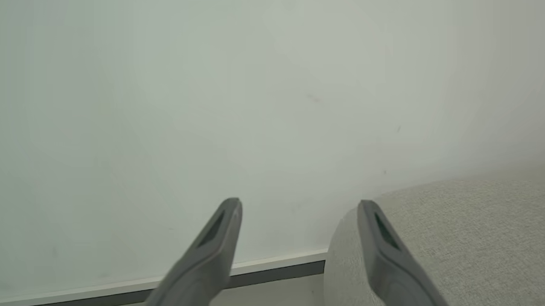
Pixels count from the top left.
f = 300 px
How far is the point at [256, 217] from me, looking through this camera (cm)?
Roughly 66.5cm from the viewpoint.
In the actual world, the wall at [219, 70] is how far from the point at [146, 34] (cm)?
I'd say 12.8cm.
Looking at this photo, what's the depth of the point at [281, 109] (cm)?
It's 57.9cm away.
